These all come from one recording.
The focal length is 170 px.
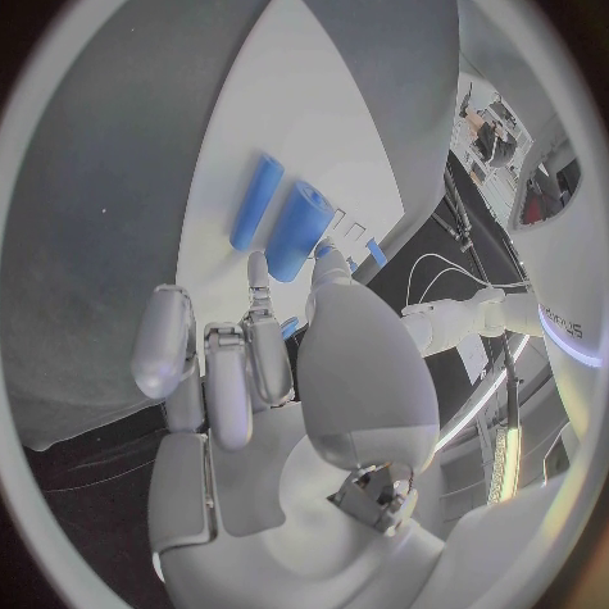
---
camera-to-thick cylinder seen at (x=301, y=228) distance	10.8 centimetres
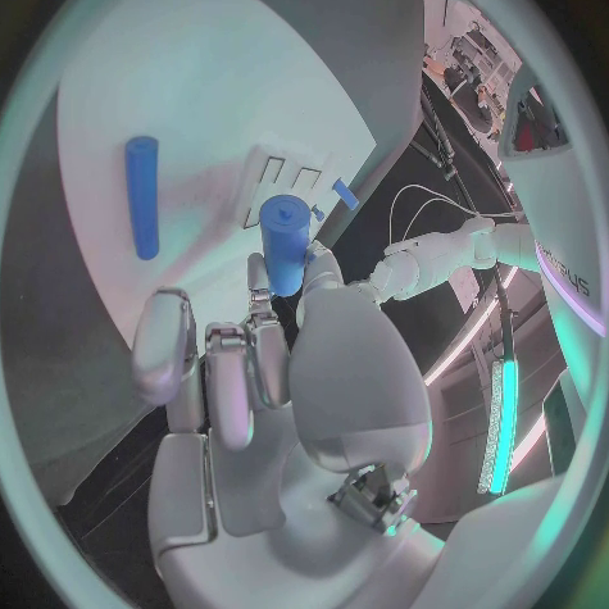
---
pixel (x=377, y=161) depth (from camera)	35.8 centimetres
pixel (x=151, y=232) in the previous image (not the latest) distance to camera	7.0 centimetres
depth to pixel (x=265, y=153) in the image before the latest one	8.0 centimetres
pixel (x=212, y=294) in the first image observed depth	14.1 centimetres
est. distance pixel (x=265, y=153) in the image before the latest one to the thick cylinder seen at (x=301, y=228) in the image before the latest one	4.3 centimetres
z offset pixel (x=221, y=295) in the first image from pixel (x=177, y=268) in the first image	5.5 centimetres
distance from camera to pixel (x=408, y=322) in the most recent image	104.7 centimetres
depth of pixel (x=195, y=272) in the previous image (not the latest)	11.0 centimetres
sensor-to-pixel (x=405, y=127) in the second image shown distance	31.5 centimetres
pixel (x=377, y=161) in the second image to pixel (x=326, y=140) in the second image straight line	30.5 centimetres
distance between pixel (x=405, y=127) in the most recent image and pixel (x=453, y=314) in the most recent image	108.5 centimetres
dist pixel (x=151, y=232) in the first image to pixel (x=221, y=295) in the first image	8.6 centimetres
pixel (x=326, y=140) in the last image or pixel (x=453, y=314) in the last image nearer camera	pixel (x=326, y=140) in the last image
